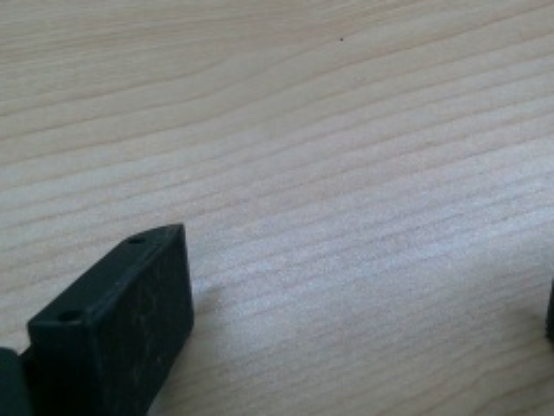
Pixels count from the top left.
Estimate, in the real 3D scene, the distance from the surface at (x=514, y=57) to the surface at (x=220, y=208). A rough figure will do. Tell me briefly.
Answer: 10cm
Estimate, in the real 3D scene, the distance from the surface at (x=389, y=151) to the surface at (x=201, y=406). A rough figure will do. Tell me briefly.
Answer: 8cm
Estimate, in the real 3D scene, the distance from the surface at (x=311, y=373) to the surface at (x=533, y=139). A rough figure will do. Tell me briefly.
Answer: 9cm
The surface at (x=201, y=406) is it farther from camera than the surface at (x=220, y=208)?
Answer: No
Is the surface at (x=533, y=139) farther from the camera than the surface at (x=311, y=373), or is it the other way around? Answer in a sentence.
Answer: I'd go with the surface at (x=533, y=139).
